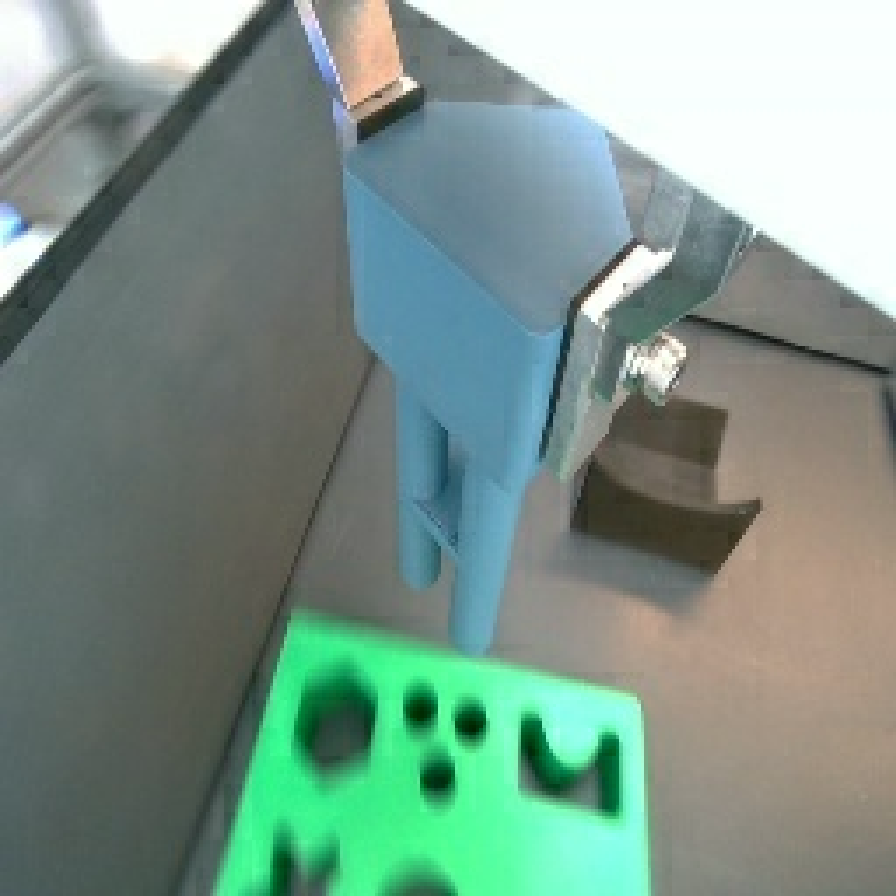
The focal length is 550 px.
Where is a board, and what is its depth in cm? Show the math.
Position in the image: (579, 841)
Edge pixels: (253, 754), (642, 754)
Apparent size = 642 - 253 = 389 px
Actual size ≈ 23.3 cm
Distance = focal length * actual size / apparent size = 550 * 23.3 / 389 = 32.9 cm
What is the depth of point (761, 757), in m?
0.379
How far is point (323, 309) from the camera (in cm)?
49.6
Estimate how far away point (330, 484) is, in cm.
47.3
